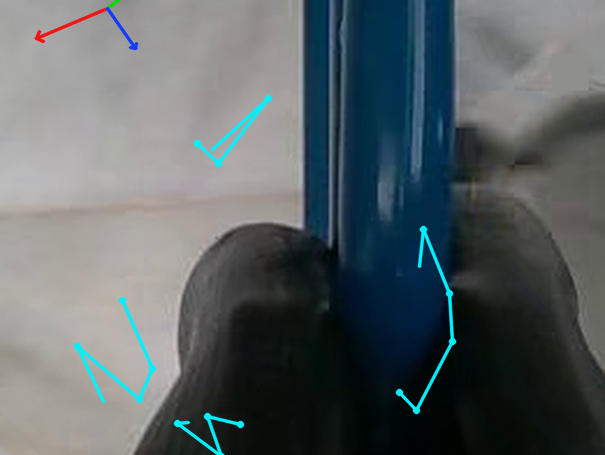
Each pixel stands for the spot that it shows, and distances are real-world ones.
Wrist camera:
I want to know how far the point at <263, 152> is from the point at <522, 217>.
21.5 inches.

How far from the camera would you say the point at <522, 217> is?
3.4 inches.

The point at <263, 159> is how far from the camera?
24.8 inches.

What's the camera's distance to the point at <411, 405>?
2.8 inches.

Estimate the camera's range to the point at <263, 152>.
24.8 inches.

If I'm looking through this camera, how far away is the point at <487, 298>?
2.9 inches.

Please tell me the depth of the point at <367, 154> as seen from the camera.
2.8 inches.

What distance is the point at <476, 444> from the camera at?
2.5 inches.

